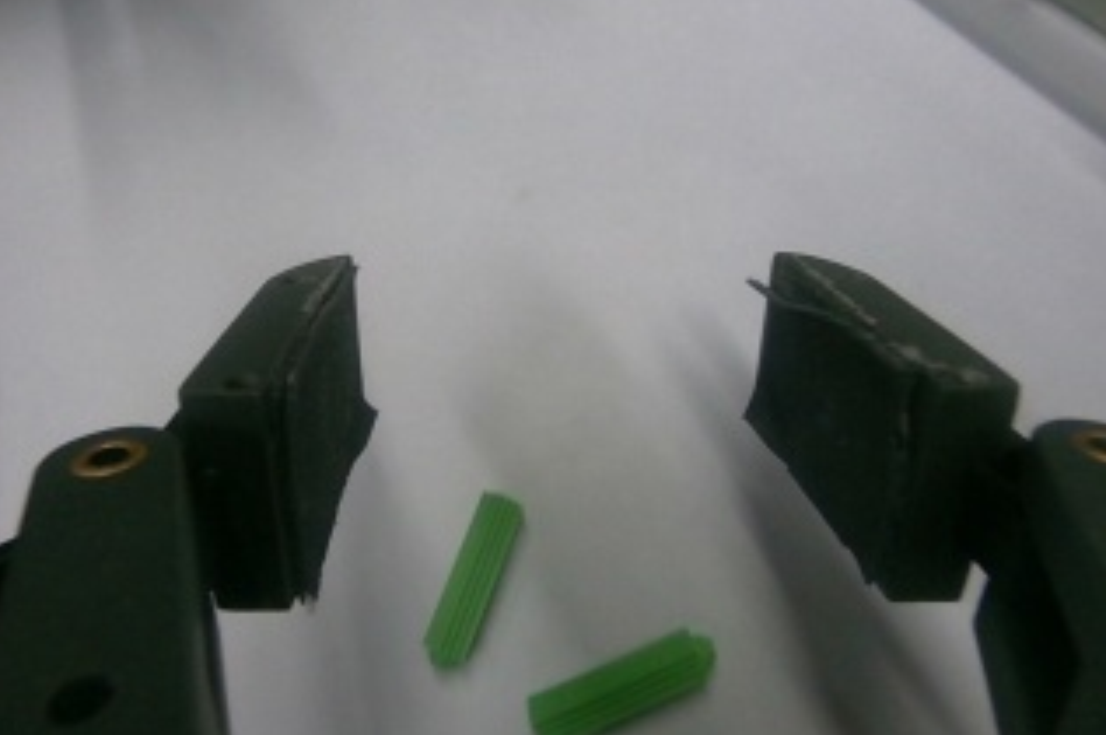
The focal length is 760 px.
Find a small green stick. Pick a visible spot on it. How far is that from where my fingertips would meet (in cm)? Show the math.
Where the fingertips would meet: at (566, 387), depth ≈ 11.2 cm
Small green stick: at (484, 551), depth ≈ 11.3 cm
Ahead = object depth - fingertip depth = 11.3 - 11.2 = 0.1 cm
Right of the fingertips ≈ -1.2 cm
Down from the fingertips ≈ 2.4 cm
Distance = sqrt(ahead^2 + right^2 + down^2) = sqrt(0.1^2 + (-1.2)^2 + 2.4^2) = 2.7 cm
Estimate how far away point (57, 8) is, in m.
0.234
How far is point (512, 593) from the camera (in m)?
0.110
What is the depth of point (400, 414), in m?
0.130
